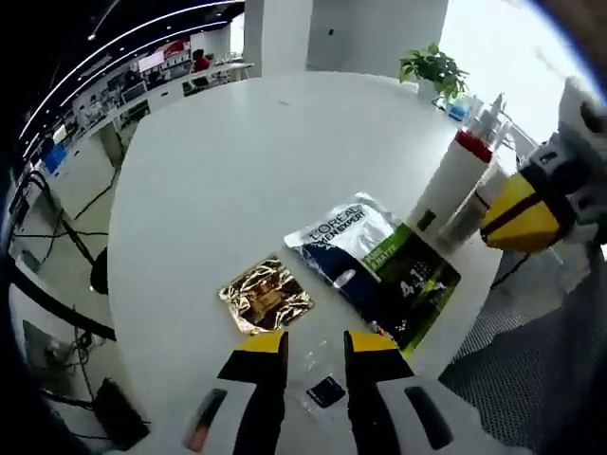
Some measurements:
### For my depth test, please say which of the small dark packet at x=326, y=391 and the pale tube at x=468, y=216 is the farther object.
The pale tube.

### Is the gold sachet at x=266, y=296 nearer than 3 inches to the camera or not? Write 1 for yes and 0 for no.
0

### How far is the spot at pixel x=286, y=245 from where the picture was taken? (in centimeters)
19.0 centimeters.

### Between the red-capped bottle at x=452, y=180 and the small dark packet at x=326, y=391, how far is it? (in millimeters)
199 millimeters.

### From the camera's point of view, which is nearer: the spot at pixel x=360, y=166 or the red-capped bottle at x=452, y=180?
The red-capped bottle at x=452, y=180.

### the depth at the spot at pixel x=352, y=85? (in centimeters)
65.7 centimeters.

